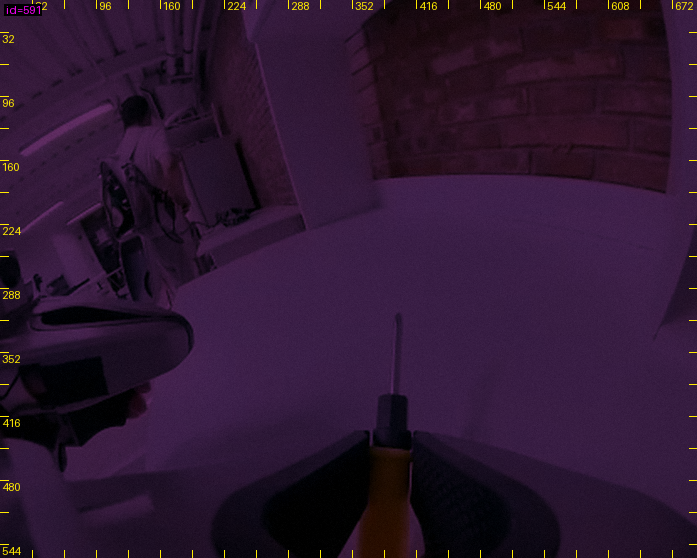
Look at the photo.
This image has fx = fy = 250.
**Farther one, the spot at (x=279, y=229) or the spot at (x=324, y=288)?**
the spot at (x=279, y=229)

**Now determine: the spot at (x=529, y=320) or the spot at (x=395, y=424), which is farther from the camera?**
the spot at (x=529, y=320)

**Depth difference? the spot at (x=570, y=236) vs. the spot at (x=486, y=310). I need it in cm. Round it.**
about 9 centimetres

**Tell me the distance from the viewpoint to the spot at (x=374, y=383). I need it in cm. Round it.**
about 17 centimetres

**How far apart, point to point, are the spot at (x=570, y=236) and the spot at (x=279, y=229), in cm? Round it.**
about 120 centimetres

